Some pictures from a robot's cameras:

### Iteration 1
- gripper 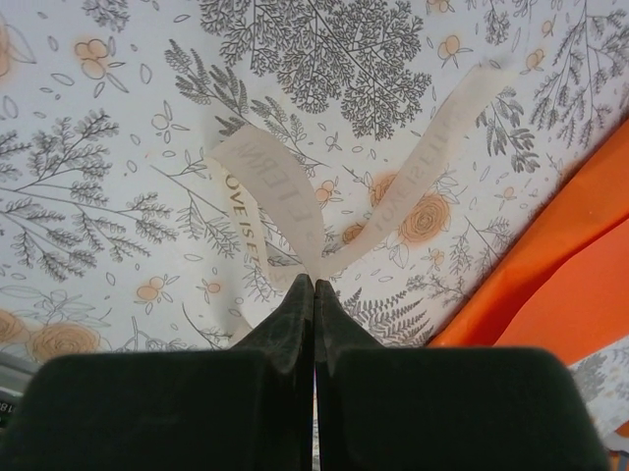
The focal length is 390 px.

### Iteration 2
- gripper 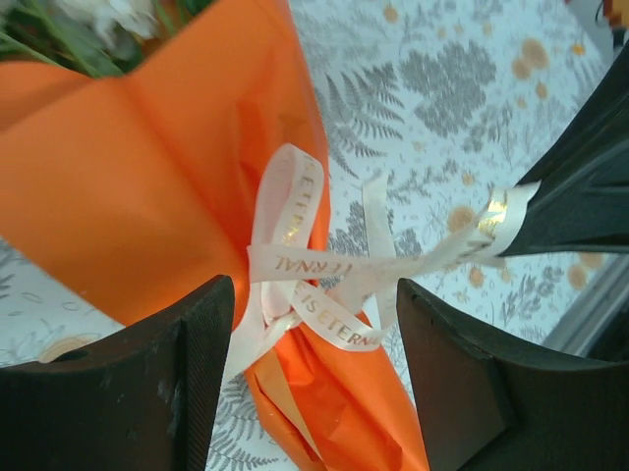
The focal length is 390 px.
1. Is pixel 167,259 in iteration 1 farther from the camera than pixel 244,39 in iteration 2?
no
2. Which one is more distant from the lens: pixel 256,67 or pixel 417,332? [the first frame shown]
pixel 417,332
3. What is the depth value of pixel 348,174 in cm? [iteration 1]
25.4 cm
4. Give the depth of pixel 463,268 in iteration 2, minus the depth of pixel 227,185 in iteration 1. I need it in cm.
15.3 cm
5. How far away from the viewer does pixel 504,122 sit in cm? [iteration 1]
27.3 cm
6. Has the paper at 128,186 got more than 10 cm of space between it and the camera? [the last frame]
yes
